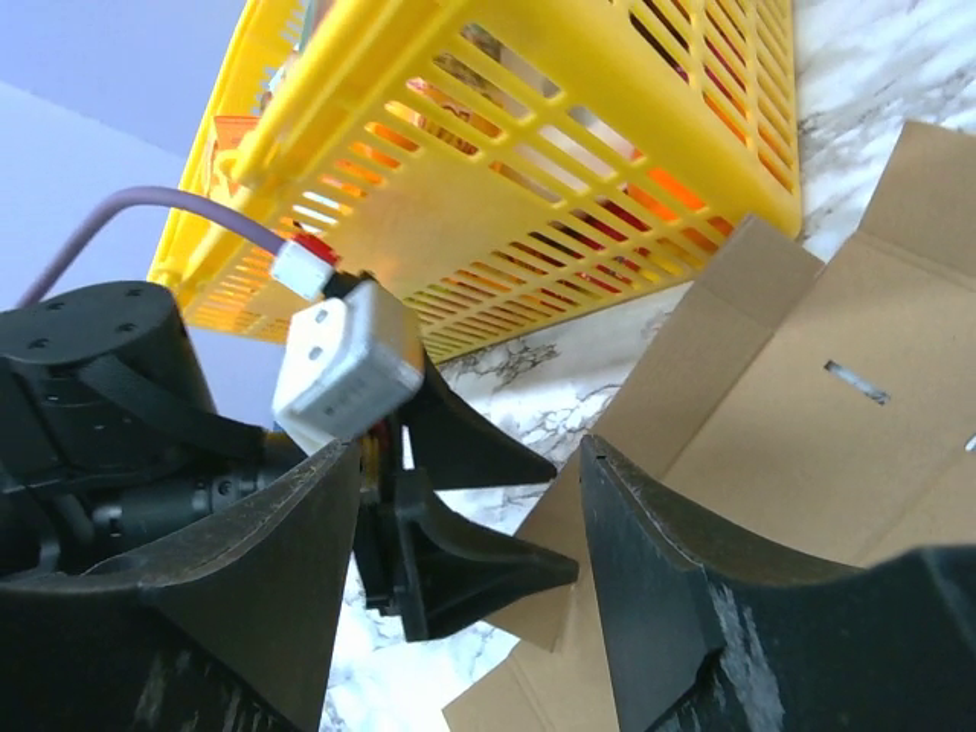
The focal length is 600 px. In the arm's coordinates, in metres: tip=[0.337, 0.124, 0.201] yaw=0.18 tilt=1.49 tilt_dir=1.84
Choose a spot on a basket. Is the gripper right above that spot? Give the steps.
Basket: at (526, 179)
Where the gripper would land: (825, 566)
Offset right in the picture ≈ -0.017 m
Offset up in the picture ≈ 0.151 m
Picture right, in the arm's axes = (cos(yaw), sin(yaw)) = (cos(0.18), sin(0.18)) = (0.984, 0.179)
Picture up, in the arm's axes = (-sin(yaw), cos(yaw)) = (-0.179, 0.984)
Move = offset right * picture right + offset up * picture up = -0.017 * (0.984, 0.179) + 0.151 * (-0.179, 0.984) = (-0.044, 0.146) m
Target = tip + move = (0.337, 0.124) + (-0.044, 0.146) = (0.293, 0.270) m
Distance to move = sqrt((-0.044)^2 + 0.146^2) = 0.152 m
Lined up (within 0.02 m)? 0.152 >= 0.02, so no
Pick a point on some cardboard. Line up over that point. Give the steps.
Cardboard: at (798, 400)
Where the gripper would land: (825, 566)
Offset right in the picture ≈ 0.011 m (as if seen from straight overhead; perspective puts the point's pixel left of the landing spot)
Offset up in the picture ≈ 0.074 m
Picture right, in the arm's axes = (cos(yaw), sin(yaw)) = (cos(0.18), sin(0.18)) = (0.984, 0.179)
Picture up, in the arm's axes = (-sin(yaw), cos(yaw)) = (-0.179, 0.984)
Move = offset right * picture right + offset up * picture up = 0.011 * (0.984, 0.179) + 0.074 * (-0.179, 0.984) = (-0.002, 0.075) m
Target = tip + move = (0.337, 0.124) + (-0.002, 0.075) = (0.335, 0.199) m
Distance to move = sqrt((-0.002)^2 + 0.075^2) = 0.075 m
Lined up before the move (within 0.02 m)? 0.075 >= 0.02, so no
